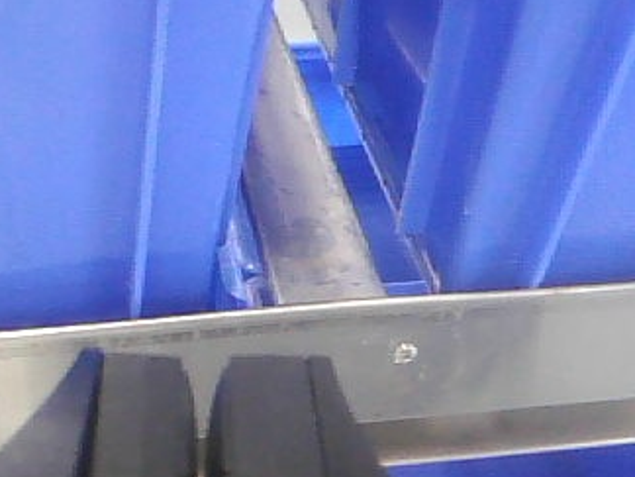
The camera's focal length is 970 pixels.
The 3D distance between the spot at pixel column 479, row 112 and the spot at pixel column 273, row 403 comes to 0.224m.
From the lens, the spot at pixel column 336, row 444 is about 0.102m away.
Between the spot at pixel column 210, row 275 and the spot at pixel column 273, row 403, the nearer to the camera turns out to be the spot at pixel column 273, row 403.
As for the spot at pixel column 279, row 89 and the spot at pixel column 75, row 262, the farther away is the spot at pixel column 279, row 89.
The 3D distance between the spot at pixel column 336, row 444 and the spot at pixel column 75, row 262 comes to 0.210m.
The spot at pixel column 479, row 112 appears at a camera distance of 0.317m.
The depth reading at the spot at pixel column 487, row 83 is 0.308m.
